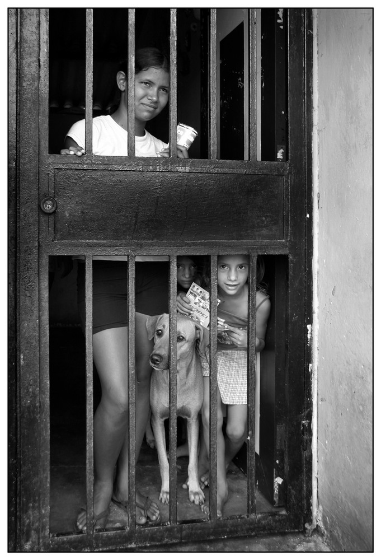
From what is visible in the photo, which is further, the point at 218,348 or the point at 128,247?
the point at 218,348

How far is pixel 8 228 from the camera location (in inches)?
81.6

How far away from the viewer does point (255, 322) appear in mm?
2355

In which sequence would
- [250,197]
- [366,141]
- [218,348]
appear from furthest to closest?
[218,348]
[250,197]
[366,141]

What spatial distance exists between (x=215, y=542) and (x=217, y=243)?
1401mm

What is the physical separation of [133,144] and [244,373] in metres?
1.48

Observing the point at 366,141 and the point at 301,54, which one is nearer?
the point at 366,141

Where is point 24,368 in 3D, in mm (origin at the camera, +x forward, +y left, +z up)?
(2104, 716, -382)

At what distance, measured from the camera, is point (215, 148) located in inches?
88.8

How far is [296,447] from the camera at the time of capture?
94.0 inches

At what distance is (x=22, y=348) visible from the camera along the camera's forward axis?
2098 millimetres

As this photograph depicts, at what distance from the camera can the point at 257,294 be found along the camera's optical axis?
2.59 m

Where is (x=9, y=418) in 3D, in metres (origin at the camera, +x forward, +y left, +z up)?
(2.09, 0.78, -0.59)

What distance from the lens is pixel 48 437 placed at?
2141 mm

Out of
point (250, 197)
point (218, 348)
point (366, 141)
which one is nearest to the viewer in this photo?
point (366, 141)

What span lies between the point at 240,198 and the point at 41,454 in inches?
57.1

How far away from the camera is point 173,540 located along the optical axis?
2.26 meters

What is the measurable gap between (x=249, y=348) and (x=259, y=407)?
571 millimetres

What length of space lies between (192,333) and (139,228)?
0.77 m

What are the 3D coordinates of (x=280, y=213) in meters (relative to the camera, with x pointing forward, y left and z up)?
(2.33, -0.43, 0.32)

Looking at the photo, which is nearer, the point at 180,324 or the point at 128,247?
the point at 128,247

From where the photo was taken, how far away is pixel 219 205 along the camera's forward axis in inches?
88.7

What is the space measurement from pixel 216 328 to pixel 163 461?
36.2 inches
